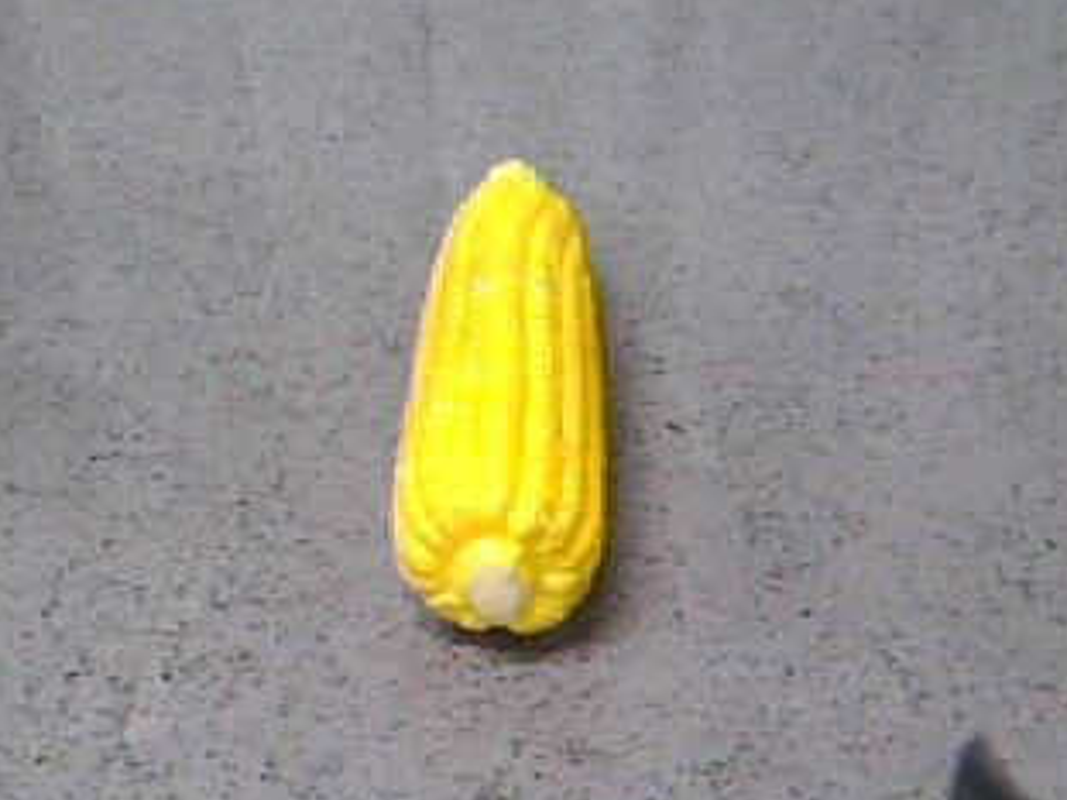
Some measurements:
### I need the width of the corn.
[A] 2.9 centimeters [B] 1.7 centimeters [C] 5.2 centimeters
[C]

